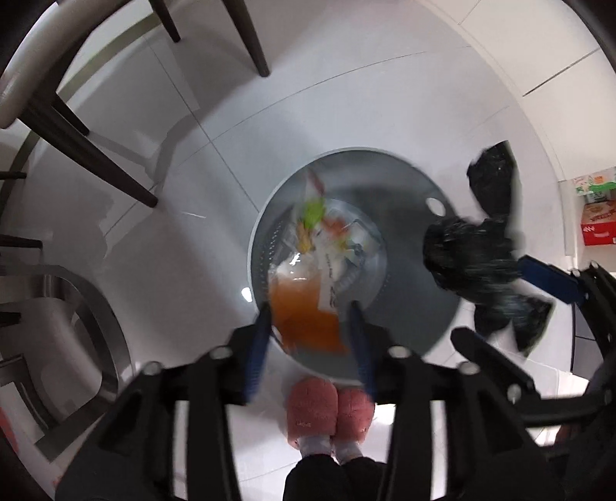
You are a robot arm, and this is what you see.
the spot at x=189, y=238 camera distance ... 46.5 centimetres
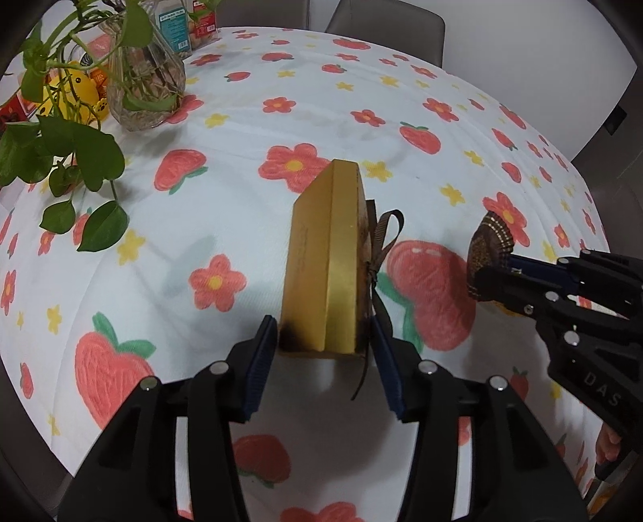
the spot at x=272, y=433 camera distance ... 10.5 centimetres
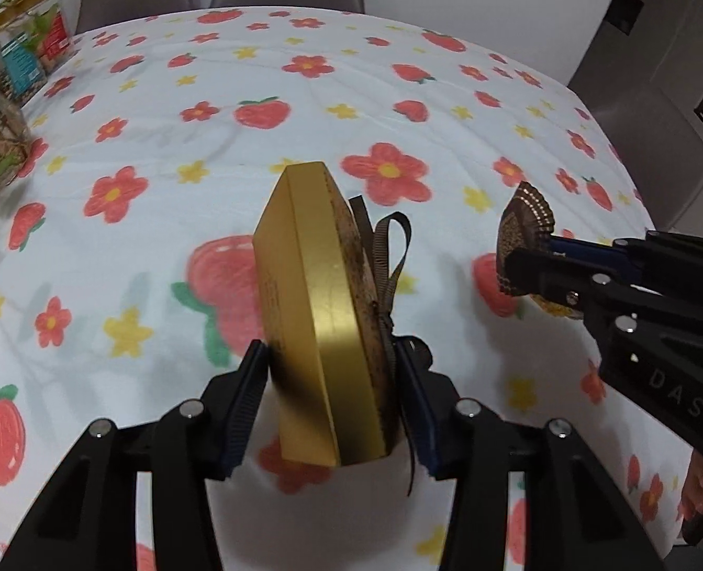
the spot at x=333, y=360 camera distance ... 7.9 centimetres
